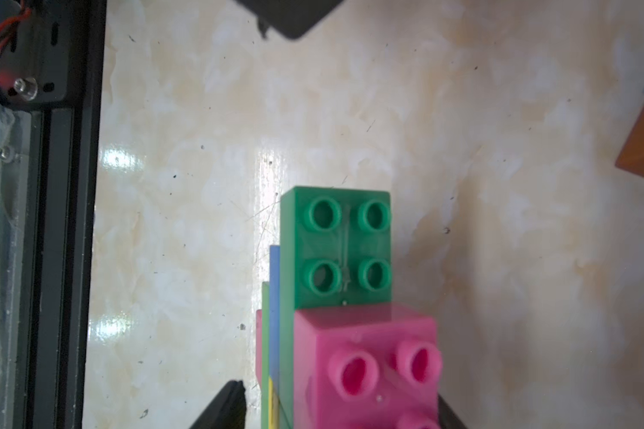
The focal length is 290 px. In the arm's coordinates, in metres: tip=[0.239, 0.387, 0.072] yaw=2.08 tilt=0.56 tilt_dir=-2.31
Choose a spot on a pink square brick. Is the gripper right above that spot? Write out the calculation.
Pink square brick: at (366, 352)
Spot straight below the gripper: (329, 398)
Offset right in the image: about 0.015 m
Offset up in the image: about 0.025 m
Image right, in the arm's axes = (cos(yaw), sin(yaw)) = (cos(2.08), sin(2.08)) = (-0.487, 0.873)
Image up, in the arm's axes = (-sin(yaw), cos(yaw)) = (-0.873, -0.487)
Move = offset right * image right + offset up * image up = 0.015 * (-0.487, 0.873) + 0.025 * (-0.873, -0.487) = (-0.029, 0.001) m
New position = tip + move = (0.239, 0.387) + (-0.029, 0.001) = (0.210, 0.388) m
Length of the move = sqrt((-0.029)^2 + 0.001^2) = 0.029 m
Lined up (within 0.02 m)? 0.029 >= 0.02, so no
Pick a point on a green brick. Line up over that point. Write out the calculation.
Green brick: at (334, 222)
Spot straight below the gripper: (329, 398)
Offset right in the image: about 0.005 m
Offset up in the image: about 0.052 m
Image right, in the arm's axes = (cos(yaw), sin(yaw)) = (cos(2.08), sin(2.08)) = (-0.487, 0.873)
Image up, in the arm's axes = (-sin(yaw), cos(yaw)) = (-0.873, -0.487)
Move = offset right * image right + offset up * image up = 0.005 * (-0.487, 0.873) + 0.052 * (-0.873, -0.487) = (-0.048, -0.021) m
New position = tip + move = (0.239, 0.387) + (-0.048, -0.021) = (0.191, 0.366) m
Length of the move = sqrt((-0.048)^2 + (-0.021)^2) = 0.052 m
Lined up to begin with (within 0.02 m)? 0.052 >= 0.02, so no
